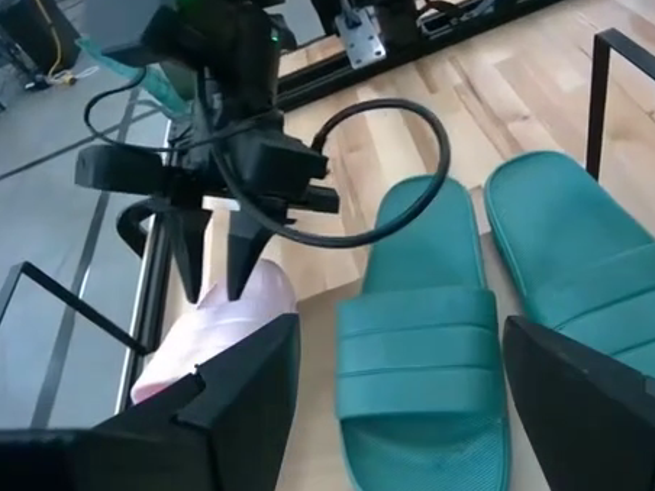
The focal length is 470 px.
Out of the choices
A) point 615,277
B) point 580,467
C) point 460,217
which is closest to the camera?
point 580,467

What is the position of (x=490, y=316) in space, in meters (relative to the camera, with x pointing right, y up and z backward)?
(0.103, -0.045, -0.288)

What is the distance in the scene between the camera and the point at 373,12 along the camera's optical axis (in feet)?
2.295

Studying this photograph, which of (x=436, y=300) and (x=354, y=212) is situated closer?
(x=436, y=300)

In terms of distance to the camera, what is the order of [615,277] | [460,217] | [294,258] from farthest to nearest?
[294,258], [460,217], [615,277]

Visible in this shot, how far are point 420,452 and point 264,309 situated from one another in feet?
0.562

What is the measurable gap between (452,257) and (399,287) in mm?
49

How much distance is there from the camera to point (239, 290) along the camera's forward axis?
362mm

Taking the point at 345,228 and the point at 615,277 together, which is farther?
the point at 345,228

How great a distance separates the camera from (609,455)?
65 millimetres

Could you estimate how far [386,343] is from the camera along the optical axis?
0.990 feet

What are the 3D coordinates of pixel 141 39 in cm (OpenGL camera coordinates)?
(-10.6, 11.7, -27.6)

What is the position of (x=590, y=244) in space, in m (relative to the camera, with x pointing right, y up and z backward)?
(0.188, 0.001, -0.321)

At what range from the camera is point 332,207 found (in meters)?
0.378

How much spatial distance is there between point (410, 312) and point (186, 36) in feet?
0.714

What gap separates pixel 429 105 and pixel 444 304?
1.387ft

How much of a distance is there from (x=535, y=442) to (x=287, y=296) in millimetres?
329

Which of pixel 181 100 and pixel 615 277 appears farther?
pixel 181 100

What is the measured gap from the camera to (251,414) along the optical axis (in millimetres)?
72

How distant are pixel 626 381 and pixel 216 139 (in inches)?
11.49

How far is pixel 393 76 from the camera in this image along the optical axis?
2.386 feet

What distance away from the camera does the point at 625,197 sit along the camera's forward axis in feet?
1.376

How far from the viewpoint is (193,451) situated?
55 mm
